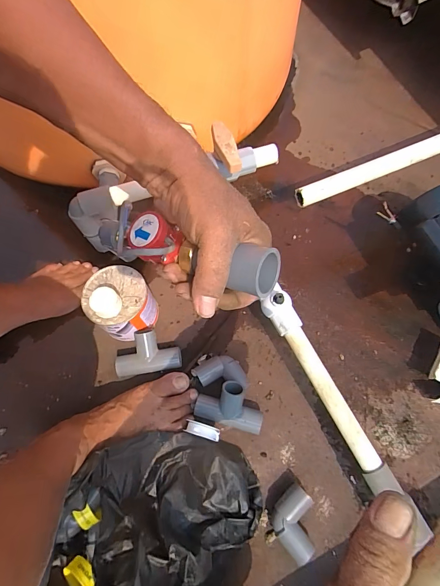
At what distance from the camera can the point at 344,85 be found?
0.794 m

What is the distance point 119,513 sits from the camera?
1.355 ft

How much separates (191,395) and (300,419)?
0.570 feet

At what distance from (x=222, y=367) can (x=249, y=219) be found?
309 millimetres

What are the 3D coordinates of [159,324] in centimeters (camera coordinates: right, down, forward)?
(-10.6, 5.6, 56.5)

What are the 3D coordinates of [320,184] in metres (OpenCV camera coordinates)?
(0.137, -0.149, 0.441)

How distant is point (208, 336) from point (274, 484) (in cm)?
24.2

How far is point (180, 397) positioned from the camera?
0.490 meters

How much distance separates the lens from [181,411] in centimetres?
48.8

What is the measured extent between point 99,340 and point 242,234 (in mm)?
399

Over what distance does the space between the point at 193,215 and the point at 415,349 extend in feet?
1.573

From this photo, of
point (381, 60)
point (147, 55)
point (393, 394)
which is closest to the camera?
point (147, 55)

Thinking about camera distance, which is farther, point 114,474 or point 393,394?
point 393,394

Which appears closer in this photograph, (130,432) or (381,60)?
(130,432)

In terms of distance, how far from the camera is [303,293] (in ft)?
1.916

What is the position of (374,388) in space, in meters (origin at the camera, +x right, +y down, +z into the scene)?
(0.246, 0.152, 0.515)

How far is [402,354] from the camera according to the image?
0.534 metres

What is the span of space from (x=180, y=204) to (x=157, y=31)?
291 mm

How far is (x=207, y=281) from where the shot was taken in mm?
239

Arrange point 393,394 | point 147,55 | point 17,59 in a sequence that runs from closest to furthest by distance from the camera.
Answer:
1. point 17,59
2. point 147,55
3. point 393,394

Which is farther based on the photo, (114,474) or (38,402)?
(38,402)

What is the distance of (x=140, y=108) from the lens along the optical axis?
0.236 meters

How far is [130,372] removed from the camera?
0.514 metres
